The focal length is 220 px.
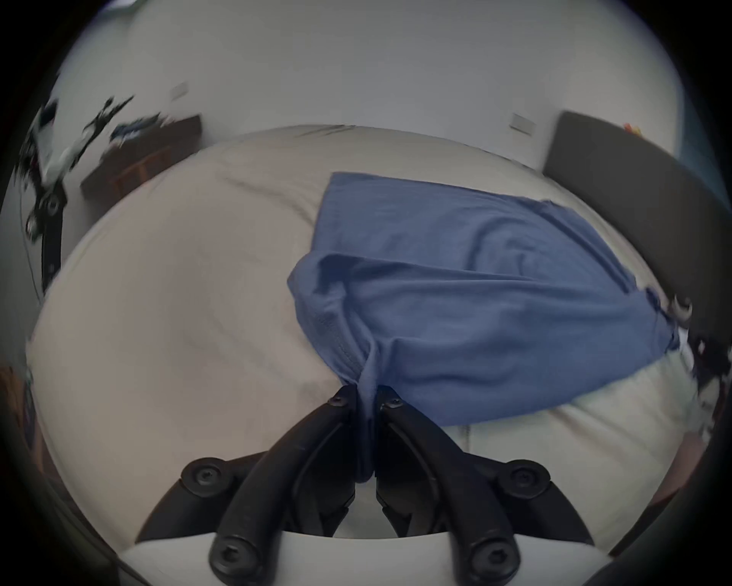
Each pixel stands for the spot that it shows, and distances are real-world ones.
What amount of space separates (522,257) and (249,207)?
0.37 meters

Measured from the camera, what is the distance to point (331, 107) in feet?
2.87

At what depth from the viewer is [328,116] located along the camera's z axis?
916mm

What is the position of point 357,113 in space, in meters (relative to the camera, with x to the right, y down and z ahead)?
(-0.047, -0.968, 0.904)

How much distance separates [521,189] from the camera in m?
0.45

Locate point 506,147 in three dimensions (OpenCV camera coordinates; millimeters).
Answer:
(836, -879, 926)

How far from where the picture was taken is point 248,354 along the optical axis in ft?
0.41

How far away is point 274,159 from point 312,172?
174 millimetres

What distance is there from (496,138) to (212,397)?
152.2 centimetres

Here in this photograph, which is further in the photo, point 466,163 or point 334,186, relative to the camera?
point 466,163

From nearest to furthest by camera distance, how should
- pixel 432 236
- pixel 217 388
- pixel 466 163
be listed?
pixel 217 388 → pixel 432 236 → pixel 466 163

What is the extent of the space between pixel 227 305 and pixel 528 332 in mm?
258

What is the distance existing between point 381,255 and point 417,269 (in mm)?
39

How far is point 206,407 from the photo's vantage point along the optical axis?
9.9cm

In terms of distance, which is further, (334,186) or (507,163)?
(507,163)

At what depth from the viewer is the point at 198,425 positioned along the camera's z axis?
89 millimetres

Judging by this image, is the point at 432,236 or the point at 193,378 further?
the point at 432,236

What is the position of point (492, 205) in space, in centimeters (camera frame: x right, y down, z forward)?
(21.5, -15.1, 31.1)

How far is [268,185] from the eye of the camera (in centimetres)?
30.3

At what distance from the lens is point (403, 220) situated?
248 millimetres

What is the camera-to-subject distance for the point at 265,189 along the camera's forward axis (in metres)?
0.29

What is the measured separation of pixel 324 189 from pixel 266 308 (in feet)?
0.71

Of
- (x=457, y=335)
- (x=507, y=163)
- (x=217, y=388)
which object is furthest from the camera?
(x=507, y=163)
